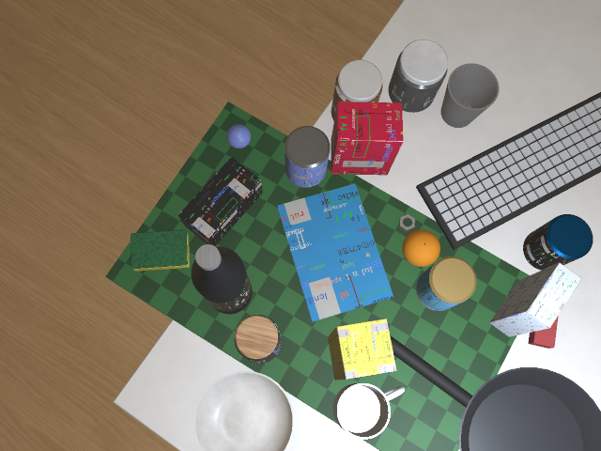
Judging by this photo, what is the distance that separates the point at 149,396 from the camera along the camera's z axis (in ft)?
3.300

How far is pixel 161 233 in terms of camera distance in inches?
41.13

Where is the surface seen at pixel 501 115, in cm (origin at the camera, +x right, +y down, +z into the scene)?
(37.4, -20.5, 114.4)

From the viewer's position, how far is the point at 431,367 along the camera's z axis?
969 mm

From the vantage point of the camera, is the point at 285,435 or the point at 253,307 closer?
the point at 285,435

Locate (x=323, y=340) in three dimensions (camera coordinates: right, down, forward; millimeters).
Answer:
(39, 193, 1033)

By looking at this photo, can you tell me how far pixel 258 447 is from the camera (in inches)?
38.73

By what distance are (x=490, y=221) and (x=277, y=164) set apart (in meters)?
0.389

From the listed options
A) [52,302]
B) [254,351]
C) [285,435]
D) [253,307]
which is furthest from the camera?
[52,302]

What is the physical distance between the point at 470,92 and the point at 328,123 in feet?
0.869

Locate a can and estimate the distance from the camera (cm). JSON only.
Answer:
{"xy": [558, 241], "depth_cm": 97.1}

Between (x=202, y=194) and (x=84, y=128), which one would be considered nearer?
(x=202, y=194)

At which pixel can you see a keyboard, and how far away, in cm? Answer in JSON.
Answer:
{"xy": [516, 174], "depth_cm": 109.9}

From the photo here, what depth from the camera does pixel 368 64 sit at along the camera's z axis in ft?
3.341

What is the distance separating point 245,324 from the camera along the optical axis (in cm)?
90.7

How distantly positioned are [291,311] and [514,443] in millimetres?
418

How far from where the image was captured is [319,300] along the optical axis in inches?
40.73

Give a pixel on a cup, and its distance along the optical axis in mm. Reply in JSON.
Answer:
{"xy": [469, 93], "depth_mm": 1124}

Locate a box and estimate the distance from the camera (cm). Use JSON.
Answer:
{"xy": [536, 301], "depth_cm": 88.5}

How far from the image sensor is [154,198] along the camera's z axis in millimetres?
1891

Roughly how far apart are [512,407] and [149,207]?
124.4cm
